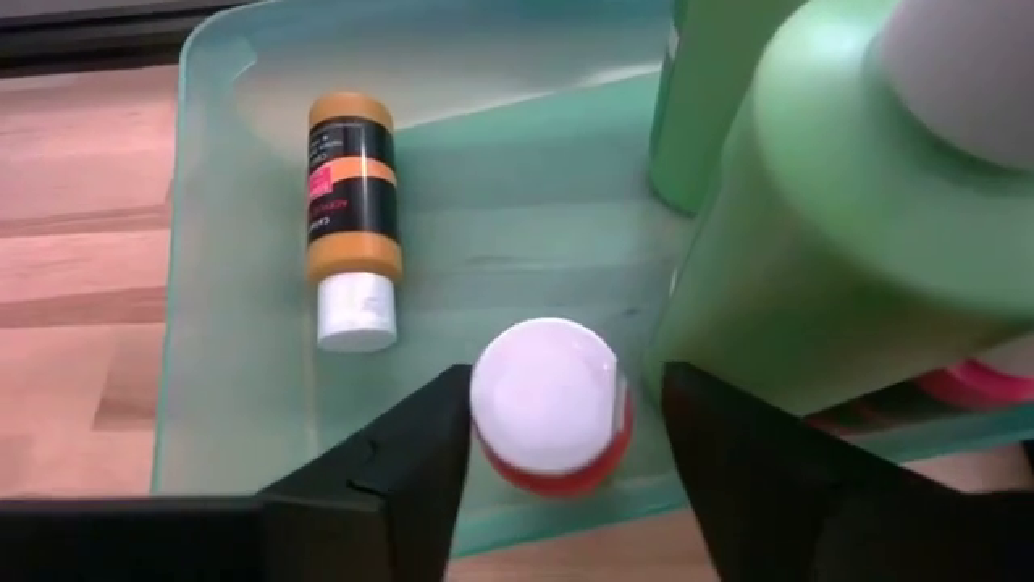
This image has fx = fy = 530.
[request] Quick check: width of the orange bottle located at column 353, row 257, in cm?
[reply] 3
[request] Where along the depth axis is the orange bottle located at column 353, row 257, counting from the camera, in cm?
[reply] 18
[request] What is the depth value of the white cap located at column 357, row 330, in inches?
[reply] 7
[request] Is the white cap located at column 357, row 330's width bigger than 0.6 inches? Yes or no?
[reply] yes
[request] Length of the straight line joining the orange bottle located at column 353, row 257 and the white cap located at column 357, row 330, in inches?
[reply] 1
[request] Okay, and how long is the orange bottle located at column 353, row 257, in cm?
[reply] 10
